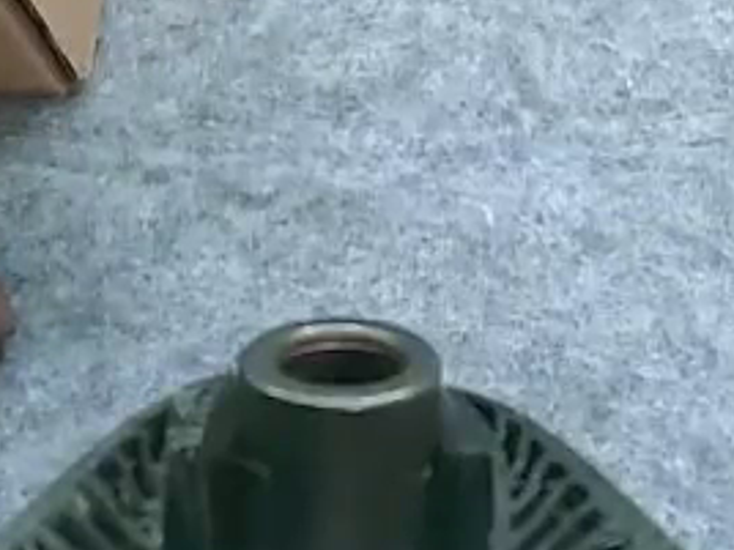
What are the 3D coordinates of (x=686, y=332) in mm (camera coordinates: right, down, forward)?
(50, 9, 192)

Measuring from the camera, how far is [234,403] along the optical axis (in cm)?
11.5

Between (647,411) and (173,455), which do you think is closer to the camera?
(173,455)

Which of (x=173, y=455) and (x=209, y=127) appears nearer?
(x=173, y=455)

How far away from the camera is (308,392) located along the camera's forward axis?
0.11 meters

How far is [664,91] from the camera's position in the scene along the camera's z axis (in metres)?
0.21

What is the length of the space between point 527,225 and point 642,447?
0.04 meters

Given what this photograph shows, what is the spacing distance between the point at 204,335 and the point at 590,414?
2.44 inches

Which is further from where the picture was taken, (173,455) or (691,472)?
(691,472)

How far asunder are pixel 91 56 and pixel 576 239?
0.301 feet

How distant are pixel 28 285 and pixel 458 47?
8.2cm

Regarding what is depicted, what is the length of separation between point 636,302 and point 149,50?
9.6 cm

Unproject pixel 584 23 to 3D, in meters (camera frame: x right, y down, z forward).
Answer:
(0.038, -0.044, 0.213)

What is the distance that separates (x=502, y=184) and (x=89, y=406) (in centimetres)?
7.4

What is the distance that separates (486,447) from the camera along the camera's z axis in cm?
11.6

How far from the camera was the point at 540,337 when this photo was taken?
195 mm

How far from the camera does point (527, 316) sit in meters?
0.20

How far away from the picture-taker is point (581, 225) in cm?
20.1

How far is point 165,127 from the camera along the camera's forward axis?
216mm

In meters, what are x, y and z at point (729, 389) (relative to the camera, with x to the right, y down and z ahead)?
(0.055, 0.017, 0.189)

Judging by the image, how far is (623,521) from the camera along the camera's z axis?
0.10m
